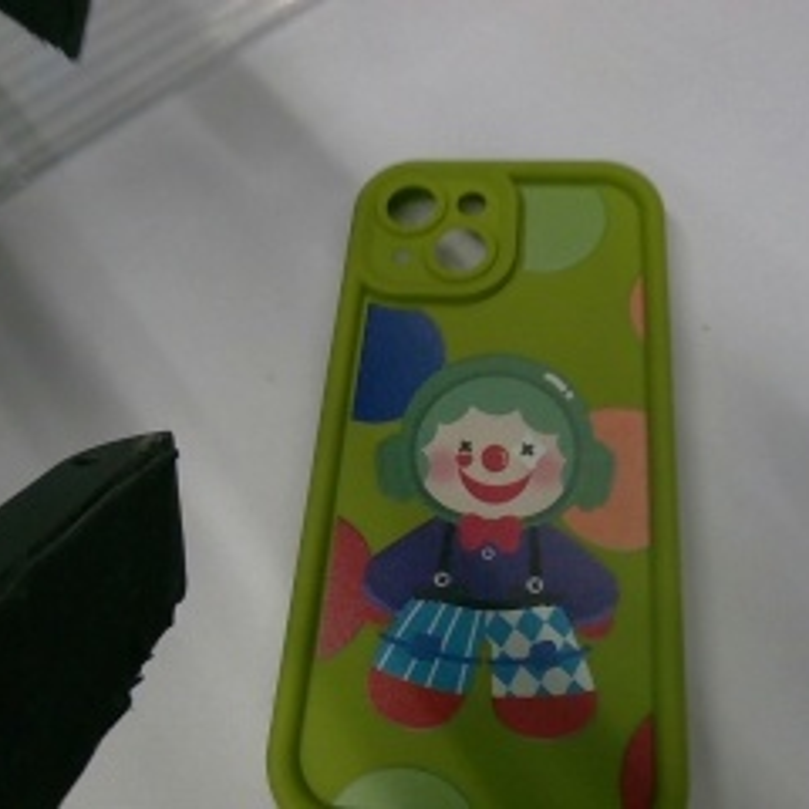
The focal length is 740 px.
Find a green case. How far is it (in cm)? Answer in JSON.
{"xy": [483, 689], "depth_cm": 13.5}
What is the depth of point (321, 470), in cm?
15.4
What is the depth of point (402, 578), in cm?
14.5
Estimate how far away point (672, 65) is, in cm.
20.6
